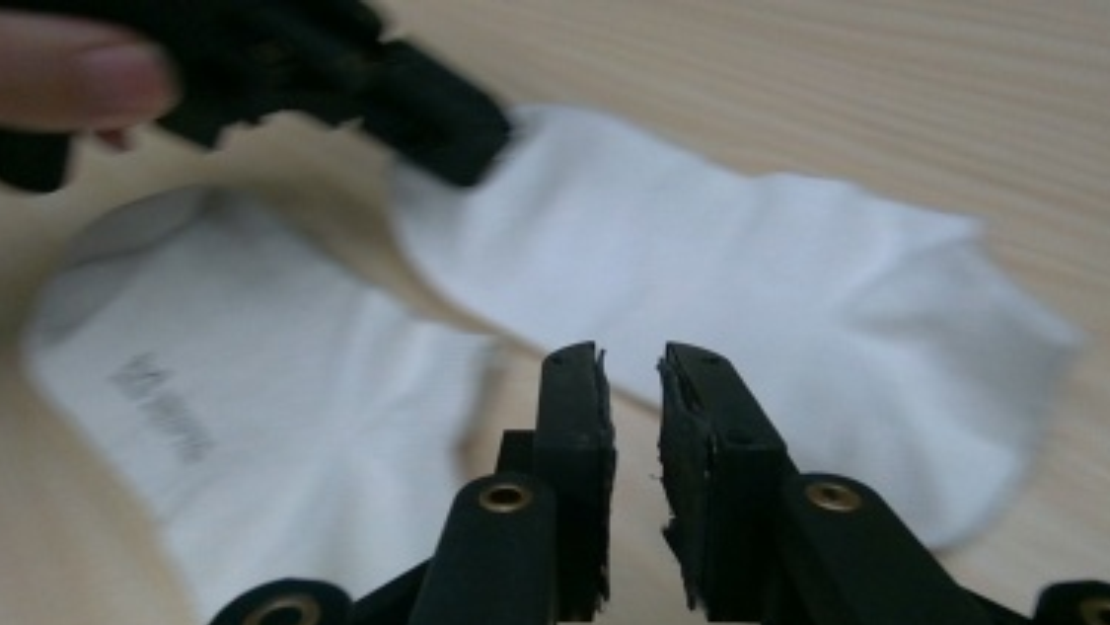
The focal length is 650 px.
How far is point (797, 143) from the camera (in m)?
0.20
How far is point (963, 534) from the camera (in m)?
0.13
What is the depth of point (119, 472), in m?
0.17
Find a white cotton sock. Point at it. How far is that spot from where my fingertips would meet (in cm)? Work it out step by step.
Where the fingertips would meet: at (624, 392), depth ≈ 11.2 cm
White cotton sock: at (267, 395), depth ≈ 17.7 cm
Forward = object depth - fingertip depth = 17.7 - 11.2 = 6.5 cm
Right of the fingertips ≈ -9.3 cm
Down from the fingertips ≈ 0.5 cm
Straight-line distance = sqrt(forward^2 + right^2 + down^2) = sqrt(6.5^2 + (-9.3)^2 + 0.5^2) = 11.4 cm
